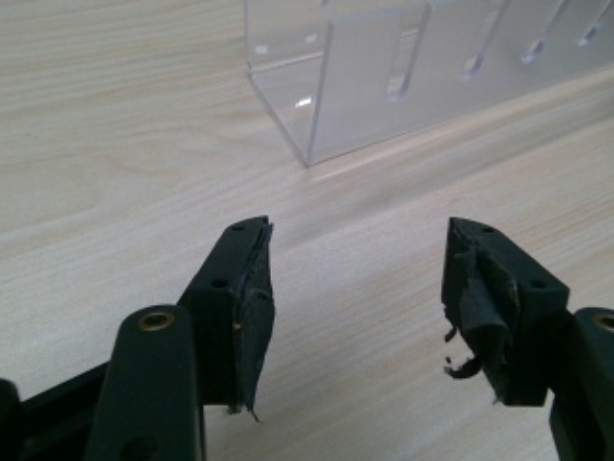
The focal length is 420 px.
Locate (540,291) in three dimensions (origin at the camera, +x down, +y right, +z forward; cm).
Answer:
(1.0, 4.1, 7.0)

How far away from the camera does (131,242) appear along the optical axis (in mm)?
161

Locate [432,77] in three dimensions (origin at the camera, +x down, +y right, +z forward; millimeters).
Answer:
(-63, 52, 169)

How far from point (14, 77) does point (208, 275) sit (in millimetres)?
185

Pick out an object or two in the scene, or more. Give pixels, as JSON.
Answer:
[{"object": "clear rack", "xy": [455, 66]}]

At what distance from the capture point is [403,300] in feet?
0.523

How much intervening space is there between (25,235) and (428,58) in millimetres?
165

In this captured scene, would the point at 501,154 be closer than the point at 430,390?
No

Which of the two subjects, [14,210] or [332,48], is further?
[14,210]

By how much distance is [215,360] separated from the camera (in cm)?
7.6

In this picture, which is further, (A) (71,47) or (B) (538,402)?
(A) (71,47)

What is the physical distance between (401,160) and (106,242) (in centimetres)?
13.1

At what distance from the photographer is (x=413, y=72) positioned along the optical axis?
160mm

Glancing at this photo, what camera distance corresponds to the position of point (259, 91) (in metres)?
0.209

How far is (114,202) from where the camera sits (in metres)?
0.169

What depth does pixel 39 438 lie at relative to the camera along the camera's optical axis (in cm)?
6.0

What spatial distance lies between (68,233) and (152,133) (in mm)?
57

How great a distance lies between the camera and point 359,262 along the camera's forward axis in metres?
0.166
